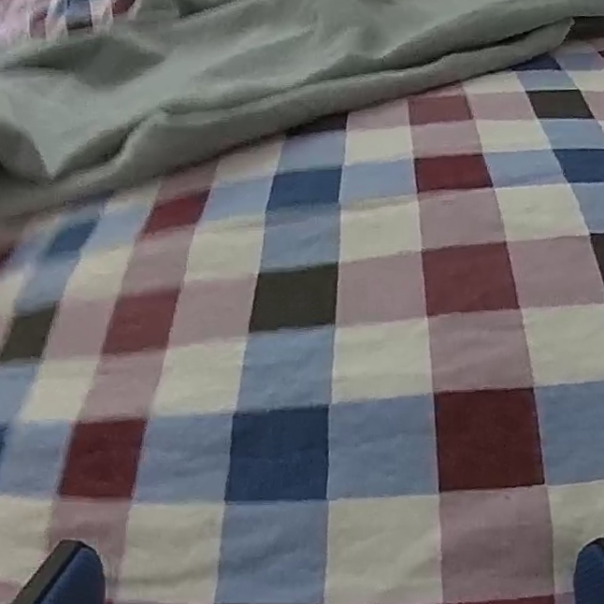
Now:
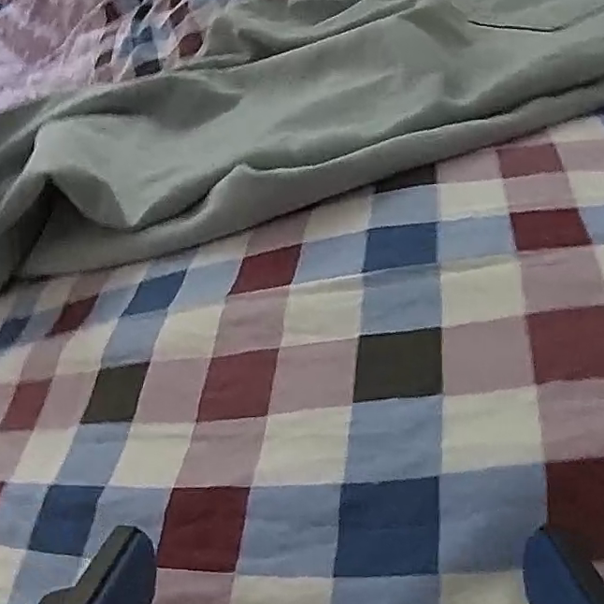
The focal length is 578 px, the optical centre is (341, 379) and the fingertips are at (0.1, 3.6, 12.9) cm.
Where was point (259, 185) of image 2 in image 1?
[173, 134]
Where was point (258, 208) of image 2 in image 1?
[171, 155]
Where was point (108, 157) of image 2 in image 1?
[32, 111]
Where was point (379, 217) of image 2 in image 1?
[286, 162]
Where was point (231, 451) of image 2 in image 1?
[131, 383]
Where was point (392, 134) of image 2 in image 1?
[306, 84]
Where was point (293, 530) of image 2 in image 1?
[186, 458]
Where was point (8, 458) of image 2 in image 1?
out of view
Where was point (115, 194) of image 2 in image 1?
[36, 146]
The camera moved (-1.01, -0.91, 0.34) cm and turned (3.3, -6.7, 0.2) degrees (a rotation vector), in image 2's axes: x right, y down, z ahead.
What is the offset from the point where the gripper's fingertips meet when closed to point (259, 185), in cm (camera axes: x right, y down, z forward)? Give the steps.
In image 1: (173, 134)
Lens distortion: too large to triangulate
Depth by eye ≈ 21.7 cm
Right of the camera ≈ -3.2 cm
Down from the camera ≈ -7.6 cm
From the fingertips = (right, down, depth) - fingertips = (-3.2, -7.6, 21.7) - (0.1, 3.6, 12.9) = (-3.3, -11.2, 8.8) cm
Between the fingers? no
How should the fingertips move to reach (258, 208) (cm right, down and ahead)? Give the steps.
In image 1: (171, 155)
Lens distortion: too large to triangulate
Depth by eye ≈ 22.1 cm
Right of the camera ≈ -3.3 cm
Down from the camera ≈ -6.8 cm
From the fingertips = (right, down, depth) - fingertips = (-3.3, -6.8, 22.1) - (0.1, 3.6, 12.9) = (-3.4, -10.4, 9.2) cm
Between the fingers? no
